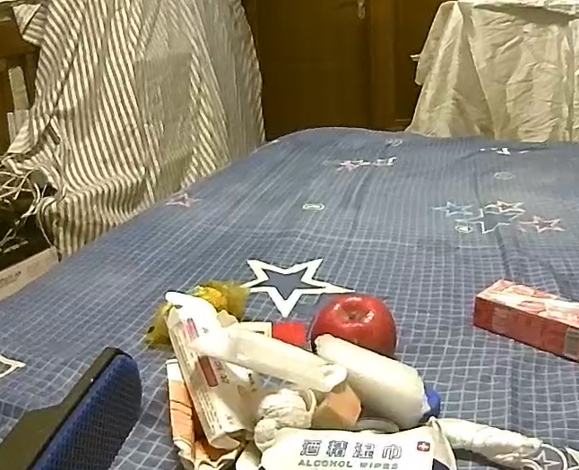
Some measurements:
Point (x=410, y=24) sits 2.1 m from the camera.
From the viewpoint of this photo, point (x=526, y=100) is 1.5 m away.
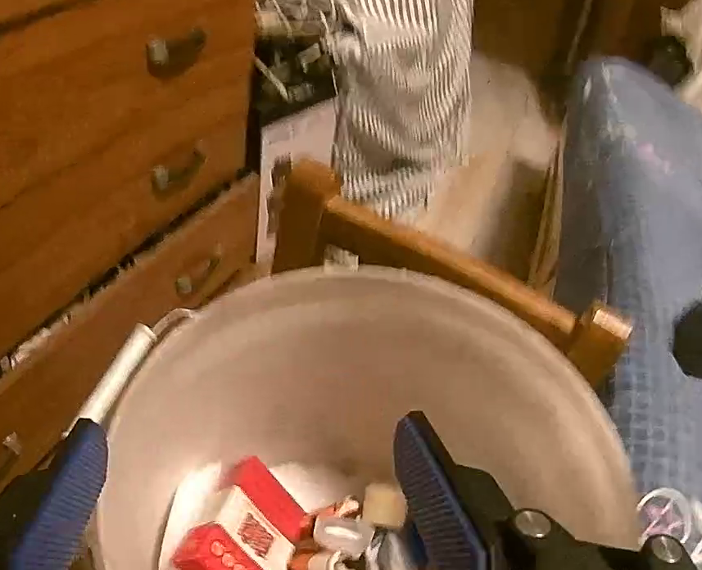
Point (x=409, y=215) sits 1.2 m from the camera.
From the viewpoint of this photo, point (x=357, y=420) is 0.3 m away.
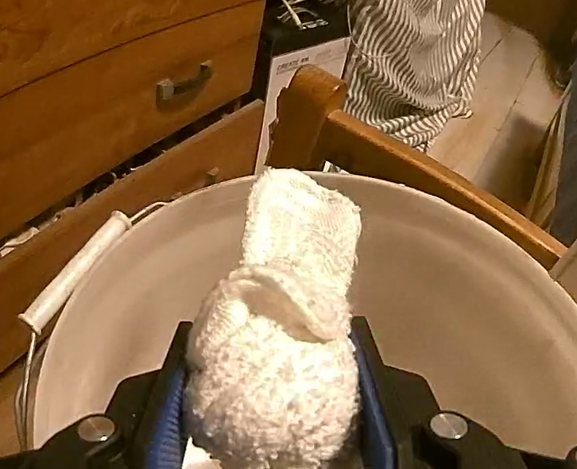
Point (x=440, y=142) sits 1.2 m from the camera.
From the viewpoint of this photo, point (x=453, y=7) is 1.2 m away.
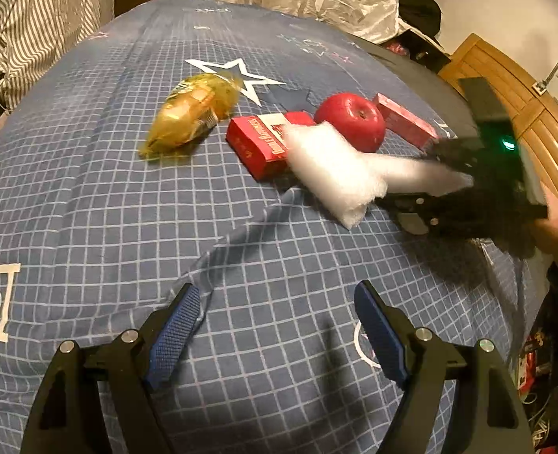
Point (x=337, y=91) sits 0.3 m from the camera.
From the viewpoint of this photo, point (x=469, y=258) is 0.2 m away.
